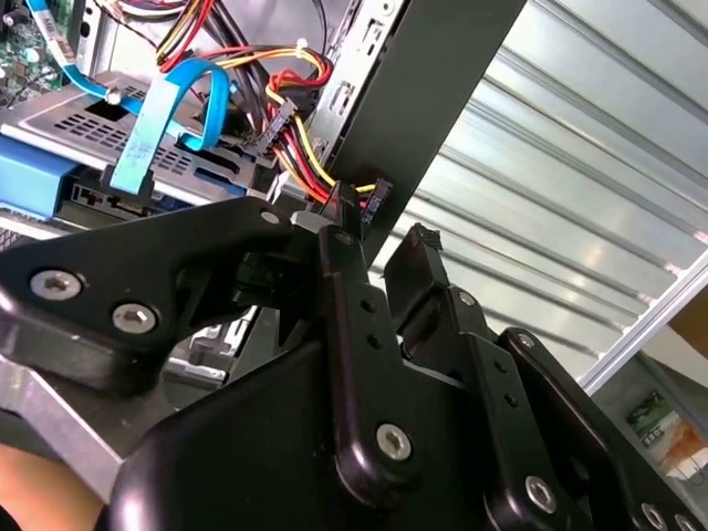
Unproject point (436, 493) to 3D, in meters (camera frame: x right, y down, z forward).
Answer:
(0.013, 0.036, 0.068)

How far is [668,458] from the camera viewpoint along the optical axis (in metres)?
1.733

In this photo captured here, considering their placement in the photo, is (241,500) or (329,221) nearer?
(241,500)

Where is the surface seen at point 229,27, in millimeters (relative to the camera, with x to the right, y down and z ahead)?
(-67, -129, 238)

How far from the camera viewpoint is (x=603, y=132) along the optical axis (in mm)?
360

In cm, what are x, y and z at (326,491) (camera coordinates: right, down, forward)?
(-0.4, 3.2, 6.0)

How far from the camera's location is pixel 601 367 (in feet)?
1.671

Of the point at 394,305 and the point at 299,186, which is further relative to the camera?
the point at 299,186

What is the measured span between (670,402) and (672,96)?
159.5cm

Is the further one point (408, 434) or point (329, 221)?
point (329, 221)

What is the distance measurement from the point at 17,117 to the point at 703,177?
1.664ft

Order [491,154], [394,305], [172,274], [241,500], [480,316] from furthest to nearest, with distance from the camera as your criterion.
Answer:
[491,154], [394,305], [480,316], [172,274], [241,500]

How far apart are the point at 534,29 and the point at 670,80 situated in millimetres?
127

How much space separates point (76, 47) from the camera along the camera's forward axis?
0.281 meters

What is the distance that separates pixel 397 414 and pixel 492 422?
0.82 inches

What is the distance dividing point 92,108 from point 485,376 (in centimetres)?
23.9

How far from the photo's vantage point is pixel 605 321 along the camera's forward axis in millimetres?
472

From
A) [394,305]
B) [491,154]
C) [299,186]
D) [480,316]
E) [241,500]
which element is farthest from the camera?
[491,154]

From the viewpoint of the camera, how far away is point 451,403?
87 mm

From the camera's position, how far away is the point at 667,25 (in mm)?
323

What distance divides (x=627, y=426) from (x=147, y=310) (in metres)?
2.329

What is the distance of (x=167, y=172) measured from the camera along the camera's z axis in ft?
0.680

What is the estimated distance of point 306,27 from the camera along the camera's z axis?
295 mm
